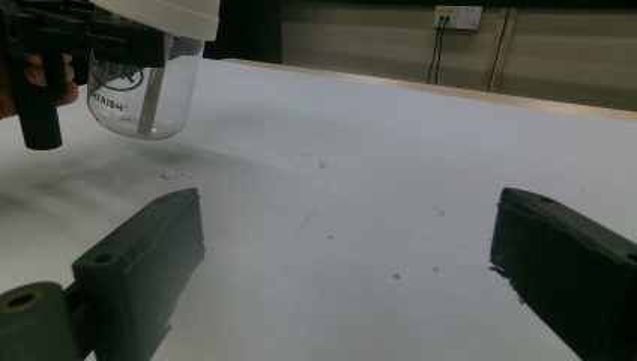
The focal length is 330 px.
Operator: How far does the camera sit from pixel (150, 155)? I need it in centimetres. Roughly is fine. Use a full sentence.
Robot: Pixel (150, 155) appears at a camera distance of 30 cm.
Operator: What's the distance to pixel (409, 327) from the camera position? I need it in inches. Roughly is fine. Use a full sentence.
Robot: The camera is separated from pixel (409, 327) by 6 in.
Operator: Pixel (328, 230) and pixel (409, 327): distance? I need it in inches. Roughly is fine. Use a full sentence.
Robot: From pixel (328, 230) to pixel (409, 327) it is 3 in.
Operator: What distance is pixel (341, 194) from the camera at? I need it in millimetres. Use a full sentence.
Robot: From where the picture was taken, pixel (341, 194) is about 241 mm away.
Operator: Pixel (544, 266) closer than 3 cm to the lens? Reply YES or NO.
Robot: NO
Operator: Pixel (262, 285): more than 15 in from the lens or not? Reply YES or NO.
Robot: NO
